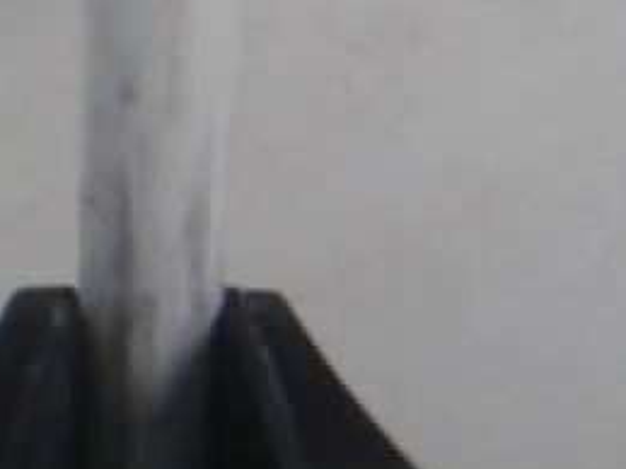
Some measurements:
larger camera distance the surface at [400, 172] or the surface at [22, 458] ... the surface at [400, 172]
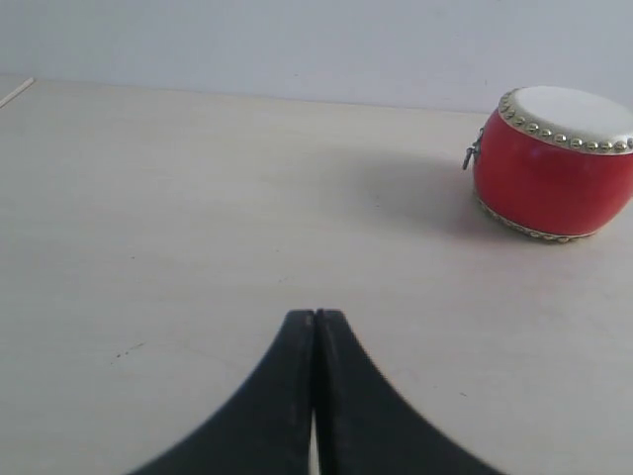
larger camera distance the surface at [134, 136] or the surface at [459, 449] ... the surface at [134, 136]
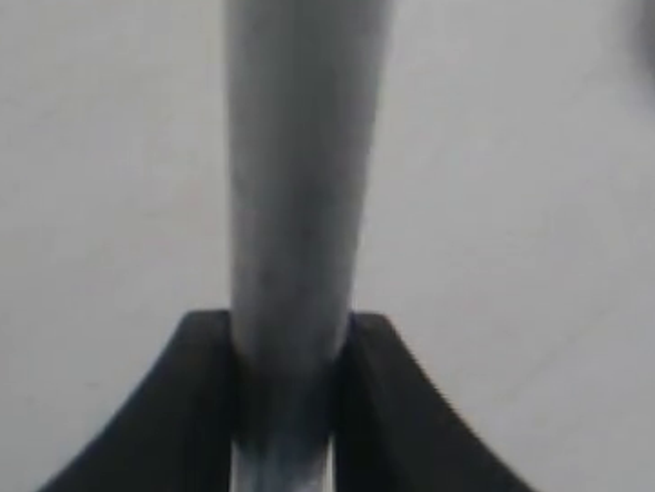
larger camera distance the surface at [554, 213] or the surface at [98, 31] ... the surface at [554, 213]
